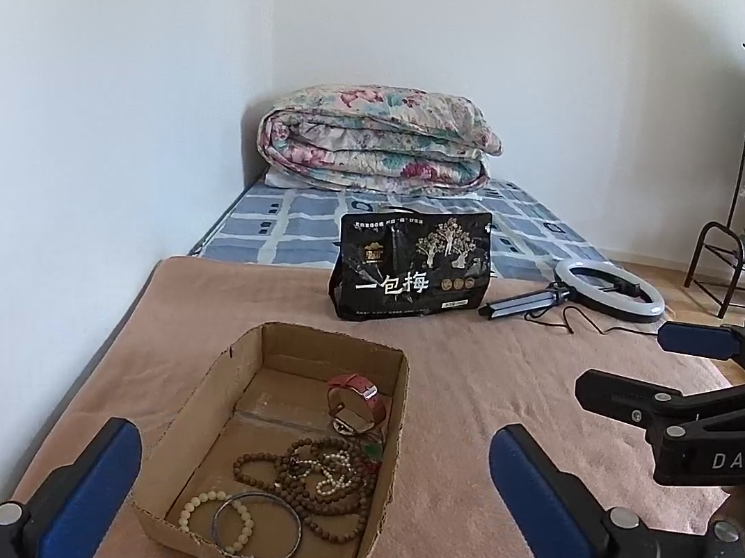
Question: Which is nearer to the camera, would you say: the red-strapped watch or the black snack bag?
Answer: The red-strapped watch, it seems.

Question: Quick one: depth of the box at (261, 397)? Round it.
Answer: 44cm or so.

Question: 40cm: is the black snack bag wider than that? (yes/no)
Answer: No.

